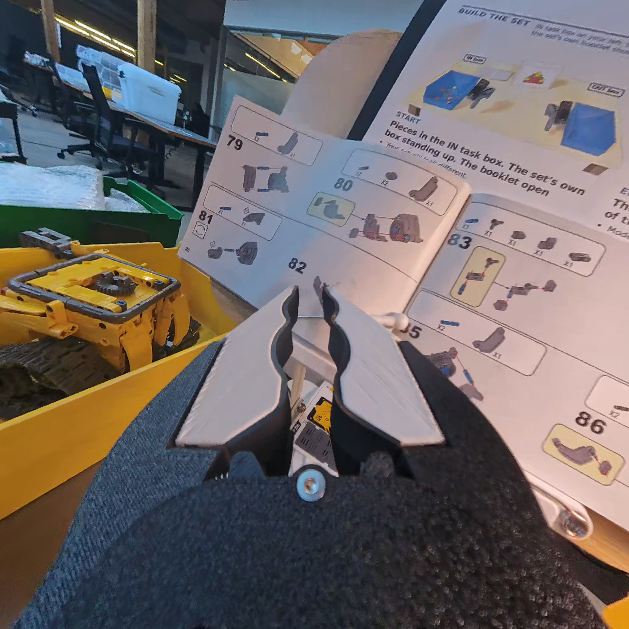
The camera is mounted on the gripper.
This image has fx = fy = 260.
<question>Which has more distance from the camera: the point at x=596, y=603 or the point at x=610, y=459?
(a) the point at x=596, y=603
(b) the point at x=610, y=459</question>
<answer>(a) the point at x=596, y=603</answer>
<question>Which has more distance from the camera: the point at x=75, y=139 or the point at x=419, y=228?
(a) the point at x=75, y=139
(b) the point at x=419, y=228</question>
<answer>(a) the point at x=75, y=139</answer>
<question>Which has more distance from the camera: the point at x=142, y=155 or the point at x=505, y=235?
(a) the point at x=142, y=155
(b) the point at x=505, y=235</question>
<answer>(a) the point at x=142, y=155</answer>
<question>How much distance lies between the point at x=142, y=155 and the point at x=75, y=139, point to point?
(a) 440 centimetres
(b) 212 centimetres</question>
<answer>(b) 212 centimetres</answer>
<question>What's the camera depth reading for the point at x=65, y=218?
(a) 77 centimetres
(b) 161 centimetres
(c) 37 centimetres</question>
<answer>(c) 37 centimetres</answer>
<question>I'd like to know the distance between the point at x=596, y=603 and the point at x=419, y=228.
(a) 21 centimetres
(b) 138 centimetres
(c) 74 centimetres
(d) 40 centimetres</question>
<answer>(d) 40 centimetres</answer>
